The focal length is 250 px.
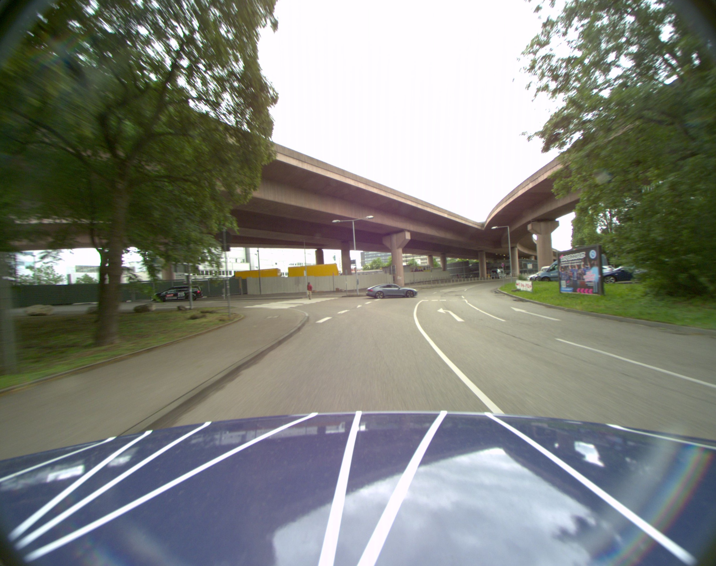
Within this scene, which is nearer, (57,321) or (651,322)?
(651,322)

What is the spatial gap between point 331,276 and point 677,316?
36225 mm

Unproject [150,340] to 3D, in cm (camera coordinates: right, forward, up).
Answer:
(-713, 857, -186)

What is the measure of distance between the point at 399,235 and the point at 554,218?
79.0 ft

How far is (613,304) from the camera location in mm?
10643

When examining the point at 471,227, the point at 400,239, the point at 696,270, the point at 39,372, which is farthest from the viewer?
the point at 471,227

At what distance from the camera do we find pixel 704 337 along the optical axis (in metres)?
6.17

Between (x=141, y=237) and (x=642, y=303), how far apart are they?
20260mm

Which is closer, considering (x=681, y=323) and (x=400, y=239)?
(x=681, y=323)

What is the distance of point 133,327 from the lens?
11222 mm

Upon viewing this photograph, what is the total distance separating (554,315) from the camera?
406 inches

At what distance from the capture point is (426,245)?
246ft

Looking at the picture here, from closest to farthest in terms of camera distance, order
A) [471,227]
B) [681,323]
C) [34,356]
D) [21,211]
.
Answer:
[34,356], [681,323], [21,211], [471,227]

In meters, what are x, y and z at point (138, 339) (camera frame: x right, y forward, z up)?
(-7.81, 8.88, -1.90)

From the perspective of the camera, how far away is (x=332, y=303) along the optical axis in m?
20.3

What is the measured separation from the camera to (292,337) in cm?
764

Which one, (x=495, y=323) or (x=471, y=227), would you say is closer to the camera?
(x=495, y=323)

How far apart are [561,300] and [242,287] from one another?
3478 cm

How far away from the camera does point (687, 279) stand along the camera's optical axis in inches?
353

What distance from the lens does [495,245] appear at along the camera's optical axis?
78521mm

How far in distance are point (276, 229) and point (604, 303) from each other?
40.6 meters

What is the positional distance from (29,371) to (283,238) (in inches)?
1720

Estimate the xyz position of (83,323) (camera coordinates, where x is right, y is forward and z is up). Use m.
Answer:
(-13.98, 12.72, -1.89)
